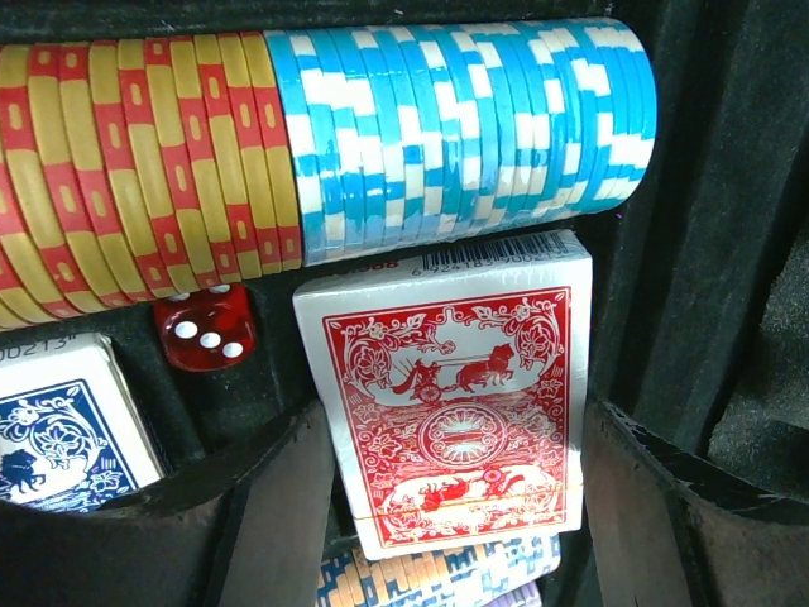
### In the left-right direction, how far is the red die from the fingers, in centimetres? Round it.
left 5

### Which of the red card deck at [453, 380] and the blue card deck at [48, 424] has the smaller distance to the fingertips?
red card deck

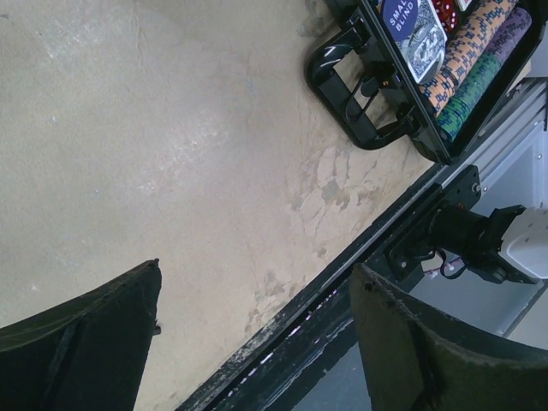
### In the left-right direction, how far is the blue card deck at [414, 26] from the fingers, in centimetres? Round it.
right 14

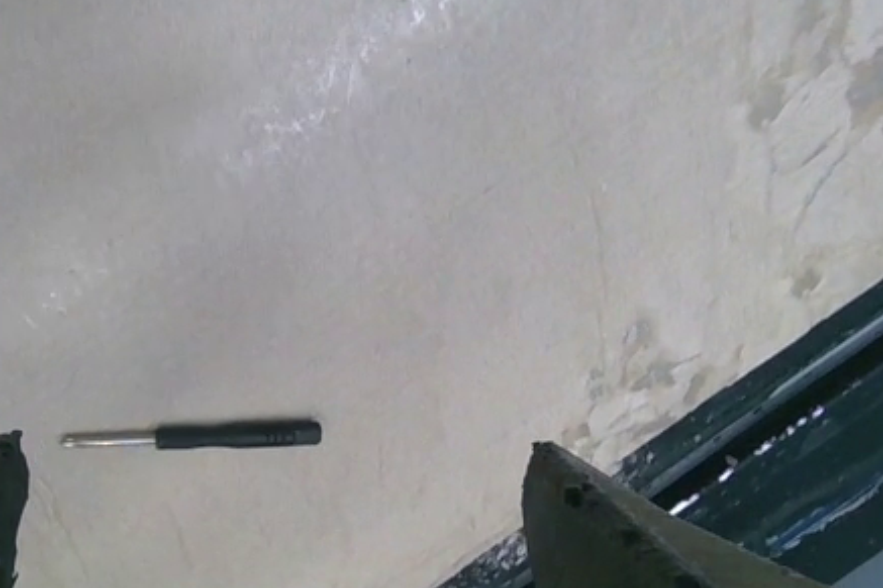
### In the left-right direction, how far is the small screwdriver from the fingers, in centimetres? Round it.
left 3

